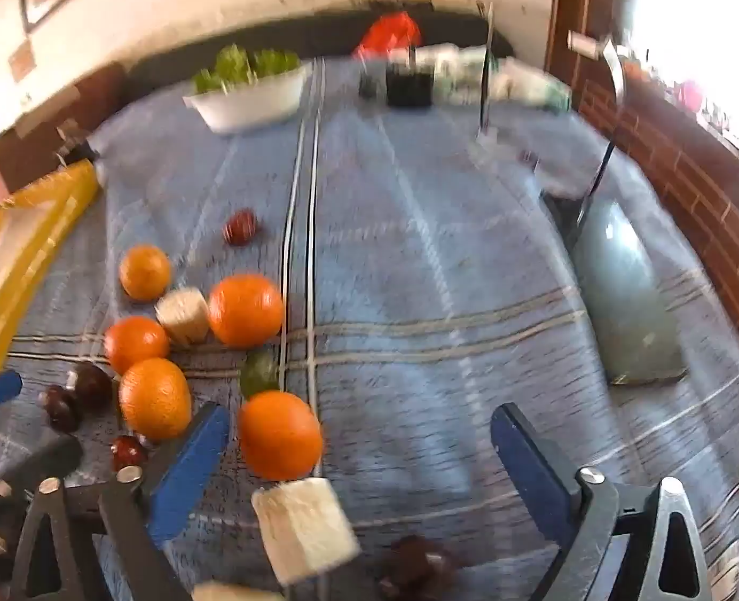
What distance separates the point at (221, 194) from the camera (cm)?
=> 23.2
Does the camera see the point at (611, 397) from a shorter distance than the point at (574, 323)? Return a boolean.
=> True
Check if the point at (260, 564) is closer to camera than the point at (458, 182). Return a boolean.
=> True
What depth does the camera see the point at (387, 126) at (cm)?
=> 29.1
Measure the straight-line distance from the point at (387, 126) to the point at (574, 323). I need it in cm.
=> 25.2
